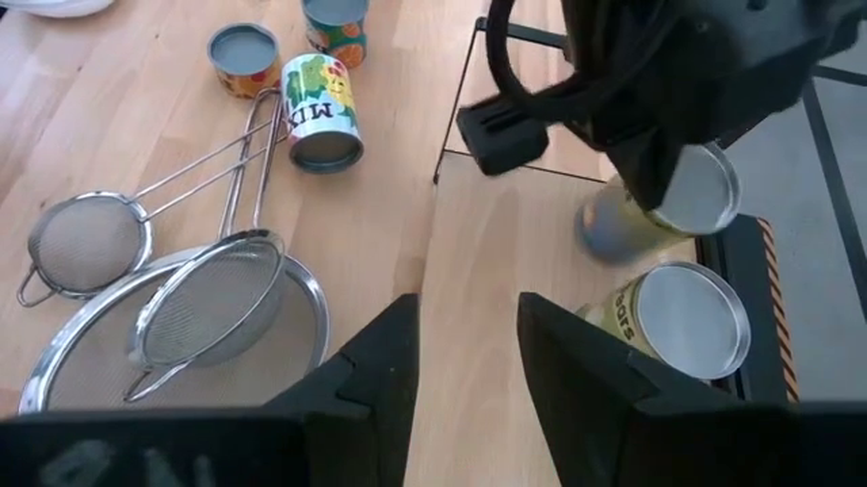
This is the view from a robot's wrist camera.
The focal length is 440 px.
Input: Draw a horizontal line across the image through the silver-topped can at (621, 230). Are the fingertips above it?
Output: No.
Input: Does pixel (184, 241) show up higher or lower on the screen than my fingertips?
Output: Higher.
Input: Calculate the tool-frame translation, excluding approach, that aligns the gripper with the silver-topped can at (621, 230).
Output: 11.8 cm to the right, 4.2 cm down.
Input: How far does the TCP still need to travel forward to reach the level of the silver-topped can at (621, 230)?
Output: 18.8 cm.
